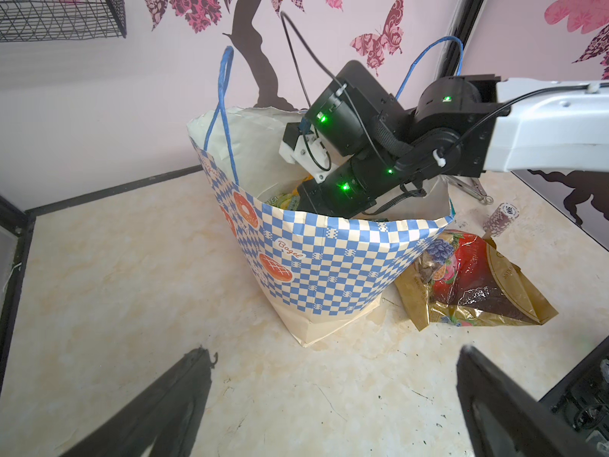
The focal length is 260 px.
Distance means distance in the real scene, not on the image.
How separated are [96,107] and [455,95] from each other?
0.638 metres

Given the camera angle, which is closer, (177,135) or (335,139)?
(335,139)

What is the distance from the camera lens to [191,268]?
519 millimetres

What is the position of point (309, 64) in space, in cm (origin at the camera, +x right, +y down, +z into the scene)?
(1.5, -39.6, 64.4)

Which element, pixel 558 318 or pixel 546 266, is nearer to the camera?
pixel 558 318

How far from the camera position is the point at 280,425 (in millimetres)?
379

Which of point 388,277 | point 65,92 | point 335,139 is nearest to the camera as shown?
point 335,139

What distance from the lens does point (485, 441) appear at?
0.077m

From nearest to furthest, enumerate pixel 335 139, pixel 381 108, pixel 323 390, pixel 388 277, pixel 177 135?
pixel 381 108
pixel 335 139
pixel 388 277
pixel 323 390
pixel 177 135

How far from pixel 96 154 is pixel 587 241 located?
1.127 meters

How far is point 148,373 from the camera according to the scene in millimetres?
422

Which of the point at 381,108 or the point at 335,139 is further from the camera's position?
the point at 335,139

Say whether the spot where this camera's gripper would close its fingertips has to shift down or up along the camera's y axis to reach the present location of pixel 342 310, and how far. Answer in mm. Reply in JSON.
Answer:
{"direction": "down", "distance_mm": 61}

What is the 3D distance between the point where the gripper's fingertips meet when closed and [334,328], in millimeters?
356

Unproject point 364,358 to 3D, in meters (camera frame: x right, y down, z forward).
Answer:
(0.102, 0.201, 0.422)

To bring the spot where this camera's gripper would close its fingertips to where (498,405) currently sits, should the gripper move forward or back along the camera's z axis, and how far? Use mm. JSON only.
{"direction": "back", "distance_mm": 27}

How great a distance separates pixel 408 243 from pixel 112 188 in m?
0.678

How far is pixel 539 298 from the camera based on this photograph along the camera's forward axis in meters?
0.368

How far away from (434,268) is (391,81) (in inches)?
24.86

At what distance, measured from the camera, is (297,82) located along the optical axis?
66.3 centimetres

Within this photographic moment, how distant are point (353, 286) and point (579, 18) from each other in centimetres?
77.5

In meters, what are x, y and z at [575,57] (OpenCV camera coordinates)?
(0.633, -0.374, 0.519)

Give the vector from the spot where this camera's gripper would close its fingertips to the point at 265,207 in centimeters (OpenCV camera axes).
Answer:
(-4.4, -6.5, 14.4)

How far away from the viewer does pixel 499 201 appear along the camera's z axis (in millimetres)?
605

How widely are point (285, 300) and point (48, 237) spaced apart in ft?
1.733

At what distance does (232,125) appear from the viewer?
37.1cm

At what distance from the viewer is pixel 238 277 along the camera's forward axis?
506 mm
